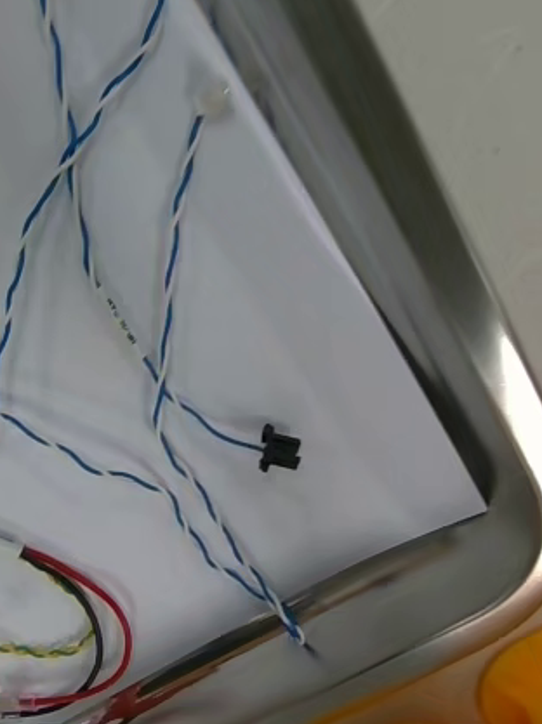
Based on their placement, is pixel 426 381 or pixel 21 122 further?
pixel 426 381

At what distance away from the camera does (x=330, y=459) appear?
0.611ft

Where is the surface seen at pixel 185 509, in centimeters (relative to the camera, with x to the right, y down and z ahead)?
(-2.4, 4.1, 18.9)

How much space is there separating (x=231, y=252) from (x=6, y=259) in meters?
0.055

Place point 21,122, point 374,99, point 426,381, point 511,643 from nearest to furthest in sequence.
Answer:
point 374,99 < point 21,122 < point 426,381 < point 511,643

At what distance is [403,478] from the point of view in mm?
188

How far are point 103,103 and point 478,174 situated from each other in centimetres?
9.0

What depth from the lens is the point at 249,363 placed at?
17.7 cm

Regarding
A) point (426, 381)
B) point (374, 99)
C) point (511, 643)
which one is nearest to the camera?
point (374, 99)

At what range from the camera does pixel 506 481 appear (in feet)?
0.578

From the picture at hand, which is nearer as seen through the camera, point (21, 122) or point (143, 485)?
point (21, 122)

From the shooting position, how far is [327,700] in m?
0.181

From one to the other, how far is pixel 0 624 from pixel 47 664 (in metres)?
0.019

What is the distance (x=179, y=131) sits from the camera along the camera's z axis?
16.1 cm

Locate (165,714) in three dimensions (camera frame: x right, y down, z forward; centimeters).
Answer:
(-3.1, 10.4, 19.4)

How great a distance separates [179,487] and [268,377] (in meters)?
0.040

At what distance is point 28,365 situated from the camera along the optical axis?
17.5 cm

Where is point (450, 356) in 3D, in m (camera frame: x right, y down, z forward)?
(0.043, -0.001, 0.164)

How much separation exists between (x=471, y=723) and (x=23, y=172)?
0.707 ft

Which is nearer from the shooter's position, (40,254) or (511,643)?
(40,254)

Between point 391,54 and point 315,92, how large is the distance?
0.094ft

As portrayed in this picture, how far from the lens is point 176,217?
166 mm

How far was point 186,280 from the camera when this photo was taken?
0.171 metres
